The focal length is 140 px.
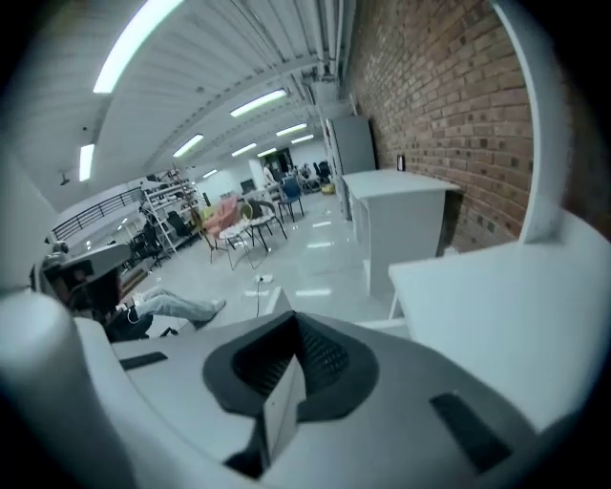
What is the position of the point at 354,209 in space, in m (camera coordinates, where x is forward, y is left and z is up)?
(1.532, -0.573, 0.375)

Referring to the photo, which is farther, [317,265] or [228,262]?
[228,262]

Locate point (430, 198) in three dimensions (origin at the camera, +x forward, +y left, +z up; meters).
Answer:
(0.612, -0.684, 0.243)

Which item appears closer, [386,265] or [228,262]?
[386,265]

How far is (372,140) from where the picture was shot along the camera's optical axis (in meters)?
1.724

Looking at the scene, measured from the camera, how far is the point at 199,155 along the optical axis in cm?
347.9

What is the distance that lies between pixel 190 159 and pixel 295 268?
16.100 ft

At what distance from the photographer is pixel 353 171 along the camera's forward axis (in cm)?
191.1

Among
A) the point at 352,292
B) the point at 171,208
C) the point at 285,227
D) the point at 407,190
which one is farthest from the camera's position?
the point at 171,208

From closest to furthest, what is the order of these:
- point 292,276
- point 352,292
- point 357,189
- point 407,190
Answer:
point 407,190
point 357,189
point 352,292
point 292,276

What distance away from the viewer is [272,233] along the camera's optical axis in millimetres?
2569

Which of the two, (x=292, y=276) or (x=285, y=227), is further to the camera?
(x=285, y=227)

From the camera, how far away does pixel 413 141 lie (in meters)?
0.855

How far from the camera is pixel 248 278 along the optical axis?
1601 mm

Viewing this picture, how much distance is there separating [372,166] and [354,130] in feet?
1.883

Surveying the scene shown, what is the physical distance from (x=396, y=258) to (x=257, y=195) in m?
2.430

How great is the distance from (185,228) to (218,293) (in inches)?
131.32

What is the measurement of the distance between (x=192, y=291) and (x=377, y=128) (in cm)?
326.9

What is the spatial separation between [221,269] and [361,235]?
195.3cm

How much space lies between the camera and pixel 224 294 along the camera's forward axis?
146.1 cm

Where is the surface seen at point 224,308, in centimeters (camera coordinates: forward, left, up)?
(128.2, 78.7, -65.2)

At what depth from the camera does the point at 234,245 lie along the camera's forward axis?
254.9cm

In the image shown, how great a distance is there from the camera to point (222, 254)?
2386 mm
